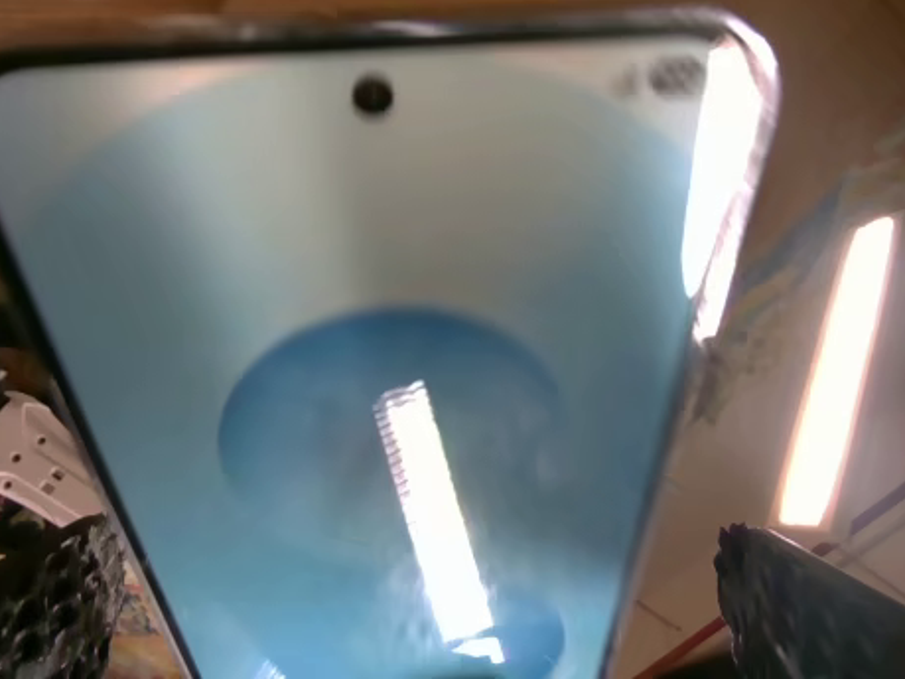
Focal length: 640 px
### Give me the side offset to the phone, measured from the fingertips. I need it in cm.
0.6 cm left.

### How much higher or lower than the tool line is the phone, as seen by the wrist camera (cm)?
5.2 cm up.

